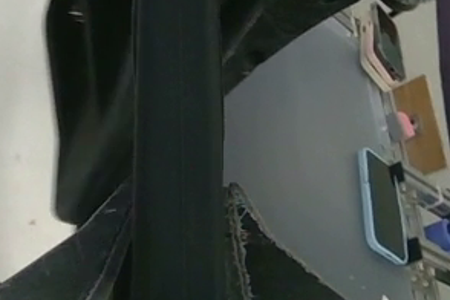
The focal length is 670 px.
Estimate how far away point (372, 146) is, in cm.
95.6
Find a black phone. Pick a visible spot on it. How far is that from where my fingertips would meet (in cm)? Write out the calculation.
Where the fingertips would meet: pixel (187, 192), depth ≈ 14.9 cm
Black phone: pixel (178, 124), depth ≈ 8.7 cm
Ahead = object depth − fingertip depth = 8.7 − 14.9 = -6.2 cm
Right of the fingertips ≈ 0.1 cm
Down from the fingertips ≈ -1.6 cm
Straight-line distance = √(ahead² + right² + down²) = √((-6.2)² + 0.1² + (-1.6)²) = 6.4 cm
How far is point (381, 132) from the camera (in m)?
1.004
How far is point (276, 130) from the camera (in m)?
0.778
